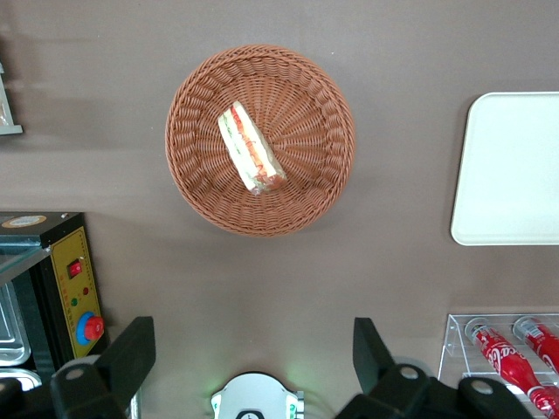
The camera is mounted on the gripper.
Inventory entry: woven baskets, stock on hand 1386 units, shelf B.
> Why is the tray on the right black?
The tray on the right is white, not black.
> If I'm looking through this camera, how far away is the spot at <194, 318>? Answer in a sentence.
From where the picture was taken, the spot at <194, 318> is about 68.4 centimeters away.
> What's the depth to the basket at <306, 113>? Answer in a sentence.
Relative to the camera, the basket at <306, 113> sits at a depth of 54.9 centimeters.
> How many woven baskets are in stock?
1386 units
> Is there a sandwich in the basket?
Yes, a sandwich is lying in the basket.
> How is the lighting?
Fairly even, with soft shadows.
> Distance from camera to the spot at <348, 73>: does it exceed 70 centimeters? Answer yes or no.
No
